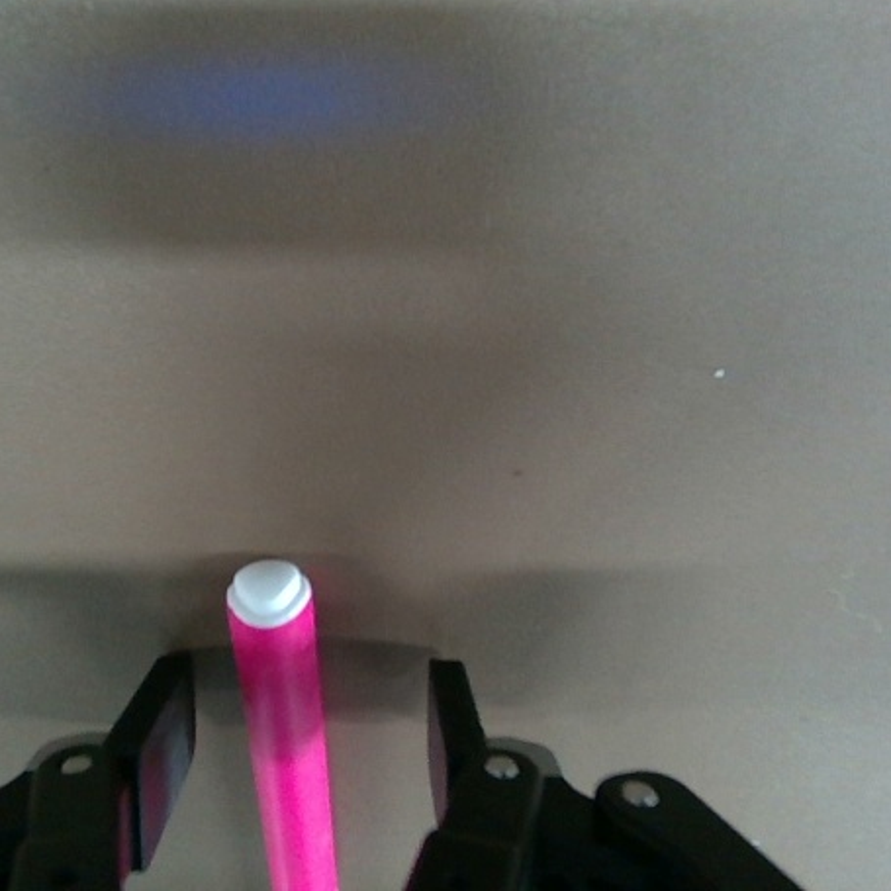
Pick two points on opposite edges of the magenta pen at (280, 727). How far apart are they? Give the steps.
Real size ≈ 1.6 cm
Edge pixels: (249, 730), (325, 723)
Apparent size = √((325 − 249)² + (730 − 723)²) = 76 px
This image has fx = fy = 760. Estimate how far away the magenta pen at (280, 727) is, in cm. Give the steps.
Distance from the camera = focal length × real size / apparent size = 760 × 1.6 / 76 = 16.0 cm
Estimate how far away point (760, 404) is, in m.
0.13
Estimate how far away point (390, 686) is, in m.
0.16
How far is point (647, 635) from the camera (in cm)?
15.7
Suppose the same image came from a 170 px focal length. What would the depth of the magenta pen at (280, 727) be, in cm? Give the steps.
Distance from the camera = focal length × real size / apparent size = 170 × 1.6 / 76 = 3.6 cm
